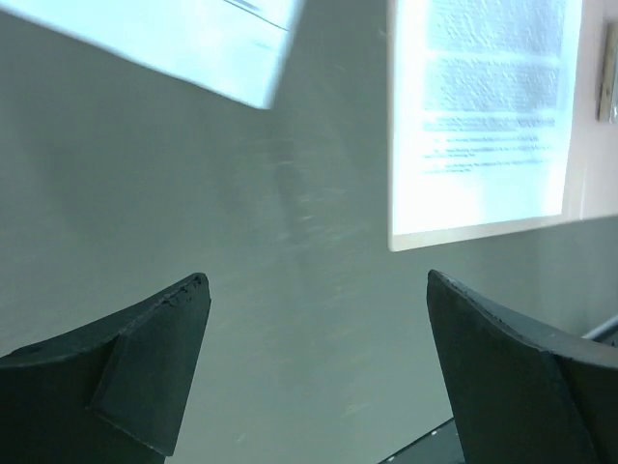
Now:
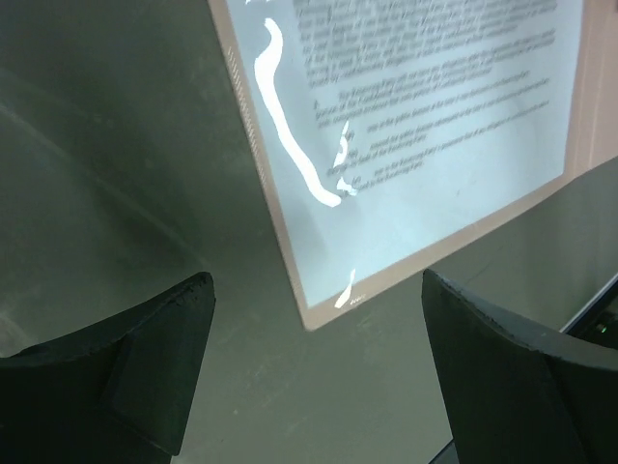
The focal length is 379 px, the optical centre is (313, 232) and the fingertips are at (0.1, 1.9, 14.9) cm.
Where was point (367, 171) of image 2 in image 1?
[441, 163]
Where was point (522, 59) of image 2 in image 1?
[534, 129]
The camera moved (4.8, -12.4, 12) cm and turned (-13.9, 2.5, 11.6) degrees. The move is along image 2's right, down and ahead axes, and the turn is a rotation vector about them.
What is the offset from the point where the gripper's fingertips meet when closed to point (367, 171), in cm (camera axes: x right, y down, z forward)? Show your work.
Match in image 1: (441, 163)
Lens distortion: small
With the camera's turn undone = (441, 163) rotated by (13.9, -2.5, -11.6) degrees = (406, 38)
Parallax in y = 38 - 171 = -133 px
Pixels from centre = 38 - 232 = -194 px
Depth = (focal length * move down - pixels from centre * move ahead) / parallax = (379 * (-12.4) - (-194) * 12) / (-133) = (-4699.6 - (-2328)) / (-133) = -2371.6 / (-133) = 17.8 cm
Right of the camera = (x - centre x) * depth / focal length = (367 - 313) * 17.8 / 379 = 2.5 cm
Down from the camera = (y - centre y) * depth / focal length = (171 - 232) * 17.8 / 379 = -2.9 cm
Offset = (right, down, depth) - fingertips = (2.5, -2.9, 17.8) - (0.1, 1.9, 14.9) = (2.4, -4.8, 2.9) cm
Would closing now pinch that exact spot? no
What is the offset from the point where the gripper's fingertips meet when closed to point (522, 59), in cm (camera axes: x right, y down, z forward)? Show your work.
Match in image 1: (534, 129)
Lens distortion: small
With the camera's turn undone = (534, 129) rotated by (13.9, -2.5, -11.6) degrees = (500, -21)
Parallax in y = -21 - 59 = -80 px
Pixels from centre = -21 - 232 = -253 px
Depth = (focal length * move down - pixels from centre * move ahead) / parallax = (379 * (-12.4) - (-253) * 12) / (-80) = (-4699.6 - (-3036)) / (-80) = -1663.6 / (-80) = 20.8 cm
Right of the camera ≈ 11.7 cm
Down from the camera ≈ -9.6 cm
Offset = (right, down, depth) - fingertips = (11.7, -9.6, 20.8) - (0.1, 1.9, 14.9) = (11.6, -11.5, 5.9) cm
Would closing now pinch that exact spot? no
